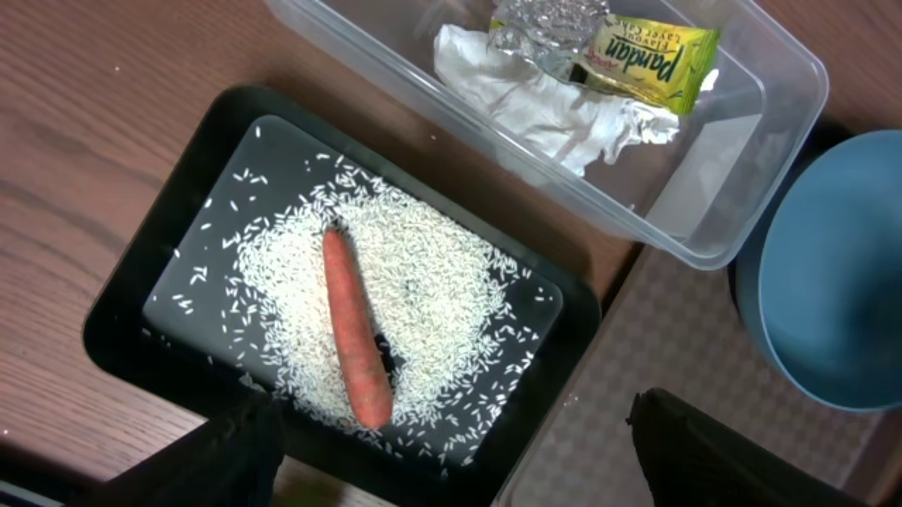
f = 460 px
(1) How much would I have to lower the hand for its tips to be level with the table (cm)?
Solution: About 22.8 centimetres.
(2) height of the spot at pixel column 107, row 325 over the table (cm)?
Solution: About 2.4 centimetres.
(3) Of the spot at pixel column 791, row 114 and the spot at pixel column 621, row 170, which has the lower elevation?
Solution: The spot at pixel column 621, row 170.
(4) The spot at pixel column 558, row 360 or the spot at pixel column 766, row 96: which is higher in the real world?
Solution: The spot at pixel column 766, row 96.
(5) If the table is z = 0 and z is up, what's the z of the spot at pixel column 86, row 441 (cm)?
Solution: About 0.0 centimetres.
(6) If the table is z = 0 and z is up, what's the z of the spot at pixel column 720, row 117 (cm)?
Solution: About 3.3 centimetres.
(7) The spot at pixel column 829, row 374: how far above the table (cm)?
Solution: About 2.4 centimetres.
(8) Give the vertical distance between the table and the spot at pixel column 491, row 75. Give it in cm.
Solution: About 2.5 centimetres.
